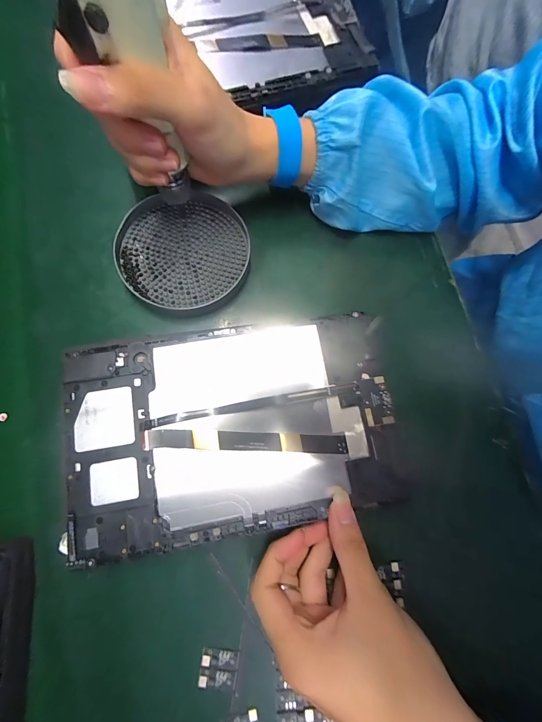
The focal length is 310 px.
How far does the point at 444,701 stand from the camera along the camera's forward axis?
0.164m

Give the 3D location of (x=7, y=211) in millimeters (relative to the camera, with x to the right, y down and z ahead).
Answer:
(-249, -141, 291)

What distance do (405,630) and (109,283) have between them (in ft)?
1.093

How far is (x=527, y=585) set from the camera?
260mm

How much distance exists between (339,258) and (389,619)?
281 mm

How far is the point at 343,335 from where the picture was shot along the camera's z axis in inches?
9.94

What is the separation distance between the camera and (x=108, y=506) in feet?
0.707

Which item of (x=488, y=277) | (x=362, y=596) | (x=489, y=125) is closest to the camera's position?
(x=362, y=596)

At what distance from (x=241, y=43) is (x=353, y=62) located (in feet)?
0.337

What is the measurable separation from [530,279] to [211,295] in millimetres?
271

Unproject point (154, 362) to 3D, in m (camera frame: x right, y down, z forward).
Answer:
(-0.091, 0.001, 0.240)

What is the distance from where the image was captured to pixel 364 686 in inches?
6.66

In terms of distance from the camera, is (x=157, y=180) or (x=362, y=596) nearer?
(x=362, y=596)

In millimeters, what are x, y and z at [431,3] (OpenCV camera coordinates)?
(220, -491, 424)

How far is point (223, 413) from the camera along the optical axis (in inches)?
9.30

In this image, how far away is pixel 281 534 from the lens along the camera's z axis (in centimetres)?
22.0

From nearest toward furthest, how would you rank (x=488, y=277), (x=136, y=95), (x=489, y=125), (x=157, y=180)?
1. (x=136, y=95)
2. (x=157, y=180)
3. (x=489, y=125)
4. (x=488, y=277)

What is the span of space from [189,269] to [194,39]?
20.7 cm

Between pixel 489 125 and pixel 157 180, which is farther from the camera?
pixel 489 125

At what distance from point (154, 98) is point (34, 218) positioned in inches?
7.82

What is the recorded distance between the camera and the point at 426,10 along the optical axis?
1.421 ft

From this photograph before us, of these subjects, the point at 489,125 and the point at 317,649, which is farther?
the point at 489,125

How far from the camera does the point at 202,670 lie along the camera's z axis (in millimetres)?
218
